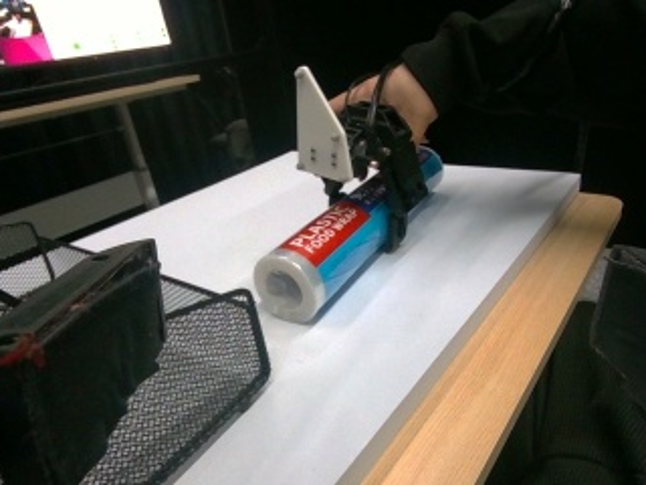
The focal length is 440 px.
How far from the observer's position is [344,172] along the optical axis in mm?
361

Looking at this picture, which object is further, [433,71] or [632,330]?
[433,71]

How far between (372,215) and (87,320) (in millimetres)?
344

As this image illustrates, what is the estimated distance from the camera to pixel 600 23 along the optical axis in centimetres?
37.1

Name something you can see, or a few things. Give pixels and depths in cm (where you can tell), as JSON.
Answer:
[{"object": "roll", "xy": [340, 247], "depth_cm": 35.4}, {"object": "basket", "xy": [160, 405]}]

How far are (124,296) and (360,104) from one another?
1.120 ft

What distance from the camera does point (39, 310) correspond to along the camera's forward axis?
6.4 cm

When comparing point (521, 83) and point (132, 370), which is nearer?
point (132, 370)

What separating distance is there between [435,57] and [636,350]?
15.46 inches

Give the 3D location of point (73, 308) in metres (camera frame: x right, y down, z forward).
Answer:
(-0.037, 0.010, 0.066)

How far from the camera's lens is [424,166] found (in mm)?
509

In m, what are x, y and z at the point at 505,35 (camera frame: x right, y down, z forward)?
(0.168, -0.190, 0.395)

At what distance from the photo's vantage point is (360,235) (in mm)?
378

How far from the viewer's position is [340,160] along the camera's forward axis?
359 mm

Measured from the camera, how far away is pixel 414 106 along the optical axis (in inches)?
16.24

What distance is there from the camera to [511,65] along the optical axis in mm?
404

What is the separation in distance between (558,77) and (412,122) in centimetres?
14.1

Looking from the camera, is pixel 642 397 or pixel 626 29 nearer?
pixel 642 397
